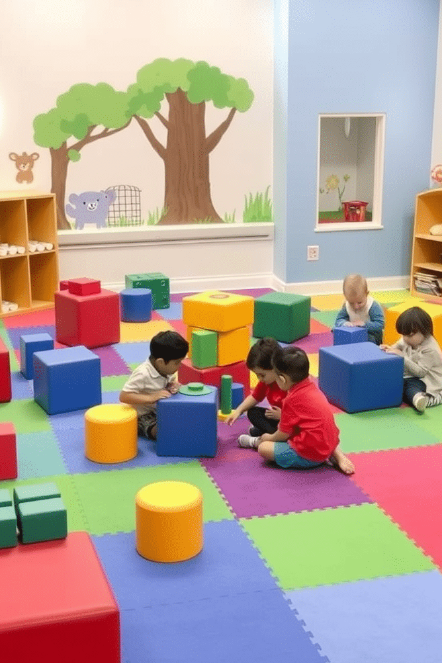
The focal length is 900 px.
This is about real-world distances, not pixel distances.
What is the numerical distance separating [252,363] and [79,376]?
5.00 feet

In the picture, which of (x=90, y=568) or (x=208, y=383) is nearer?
(x=90, y=568)

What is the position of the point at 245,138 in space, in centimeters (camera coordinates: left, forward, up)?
(-29, 1075, 232)

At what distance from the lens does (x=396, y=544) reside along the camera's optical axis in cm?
486

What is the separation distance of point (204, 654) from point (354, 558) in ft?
3.71

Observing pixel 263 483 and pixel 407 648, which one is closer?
pixel 407 648

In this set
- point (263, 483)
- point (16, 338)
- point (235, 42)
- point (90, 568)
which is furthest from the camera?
point (235, 42)

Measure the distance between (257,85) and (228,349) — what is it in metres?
4.48

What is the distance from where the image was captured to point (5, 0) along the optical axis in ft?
31.6

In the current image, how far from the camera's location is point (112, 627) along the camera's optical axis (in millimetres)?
3312

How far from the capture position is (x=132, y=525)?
5.07m

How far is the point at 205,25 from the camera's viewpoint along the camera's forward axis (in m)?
10.3

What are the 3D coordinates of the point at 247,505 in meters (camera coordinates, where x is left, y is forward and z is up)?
(-0.15, 5.32, -1.02)

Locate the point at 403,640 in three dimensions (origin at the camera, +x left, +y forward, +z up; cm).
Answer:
(-81, 401, -137)

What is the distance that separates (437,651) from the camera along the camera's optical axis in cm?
393

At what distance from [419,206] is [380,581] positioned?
6939 mm

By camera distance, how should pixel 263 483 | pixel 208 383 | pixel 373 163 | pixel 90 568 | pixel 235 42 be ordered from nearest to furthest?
1. pixel 90 568
2. pixel 263 483
3. pixel 208 383
4. pixel 235 42
5. pixel 373 163

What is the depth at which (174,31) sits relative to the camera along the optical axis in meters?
10.2

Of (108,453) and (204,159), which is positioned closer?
(108,453)

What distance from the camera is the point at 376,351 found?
701cm

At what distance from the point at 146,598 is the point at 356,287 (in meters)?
4.27

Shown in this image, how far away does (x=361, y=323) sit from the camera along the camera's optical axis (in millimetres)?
8179

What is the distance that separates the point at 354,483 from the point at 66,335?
3863 mm
